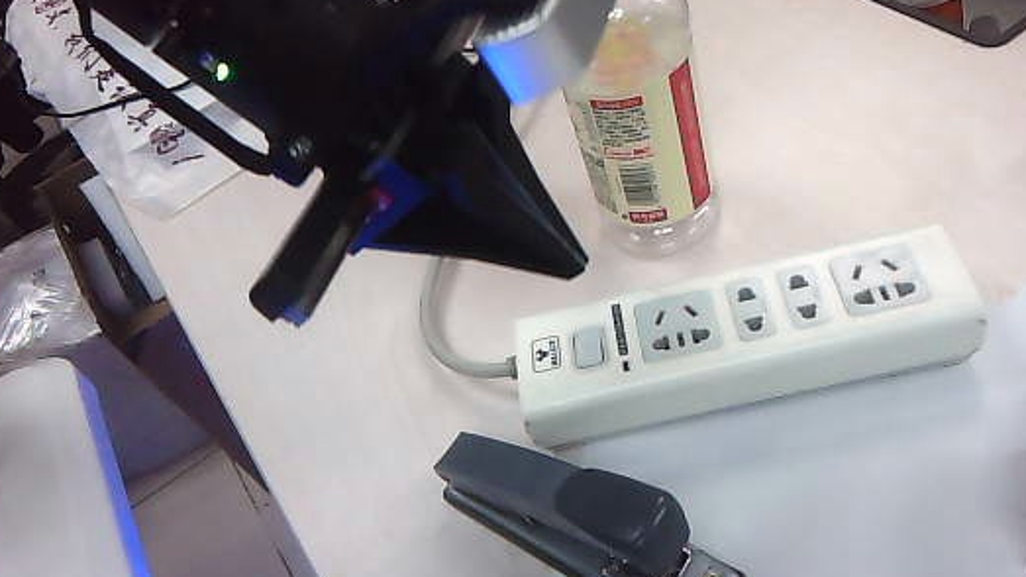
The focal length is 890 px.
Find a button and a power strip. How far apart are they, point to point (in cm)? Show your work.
Button: pixel (587, 340), depth ≈ 39.0 cm
Power strip: pixel (887, 305), depth ≈ 37.1 cm
Difference in the image plane ≈ 12.6 cm
Depth difference = 39.0 - 37.1 = 1.9 cm
Distance = √(difference in the image plane² + depth difference²) = √(12.6² + 1.9²) = 12.7 cm
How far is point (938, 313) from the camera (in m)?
0.364
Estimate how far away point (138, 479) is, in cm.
134.5
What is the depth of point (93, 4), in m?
0.257
